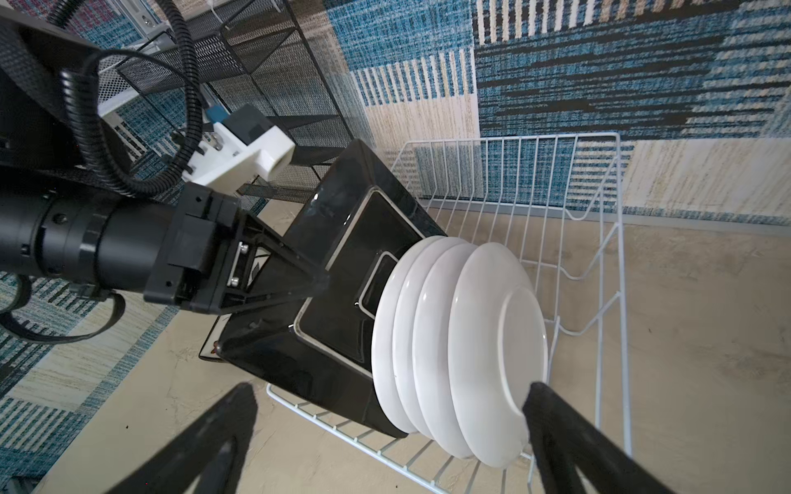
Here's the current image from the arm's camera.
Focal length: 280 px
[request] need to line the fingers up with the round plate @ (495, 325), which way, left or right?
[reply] Right for the round plate @ (495, 325).
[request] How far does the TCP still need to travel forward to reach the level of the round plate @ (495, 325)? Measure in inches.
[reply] Still 5.0 inches.
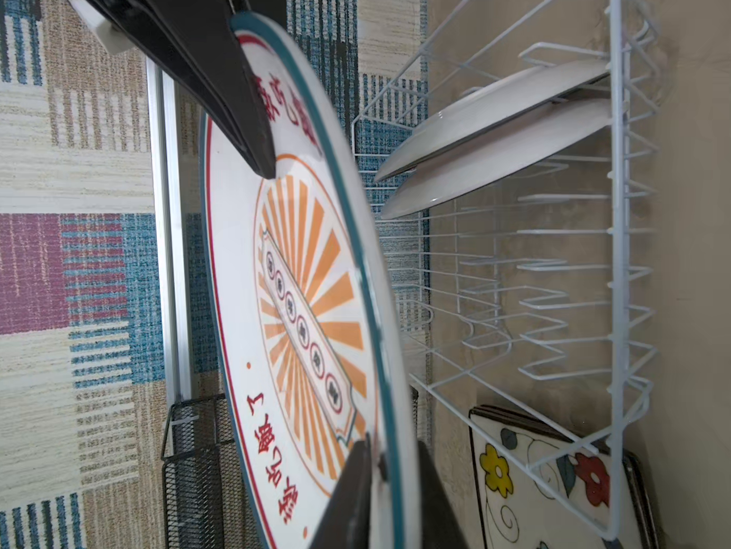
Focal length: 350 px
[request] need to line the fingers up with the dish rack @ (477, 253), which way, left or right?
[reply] Right for the dish rack @ (477, 253).
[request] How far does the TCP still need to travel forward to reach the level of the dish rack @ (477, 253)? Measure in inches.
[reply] Still 14.1 inches.
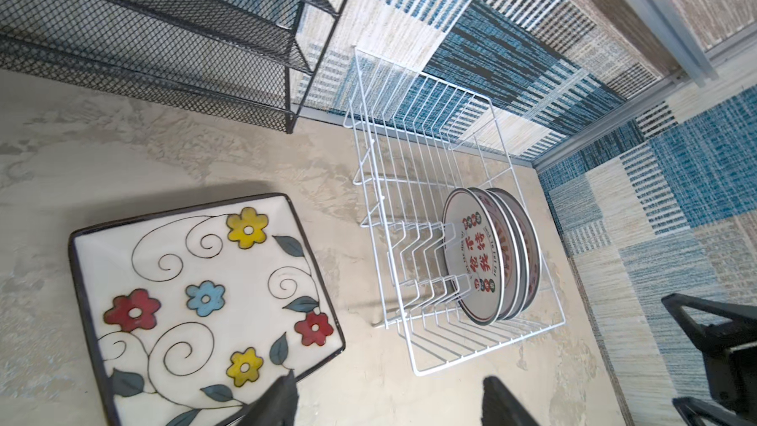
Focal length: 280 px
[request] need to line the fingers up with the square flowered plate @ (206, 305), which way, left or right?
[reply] Left for the square flowered plate @ (206, 305).
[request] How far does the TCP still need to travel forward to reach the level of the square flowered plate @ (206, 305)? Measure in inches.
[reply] Still 6.8 inches.
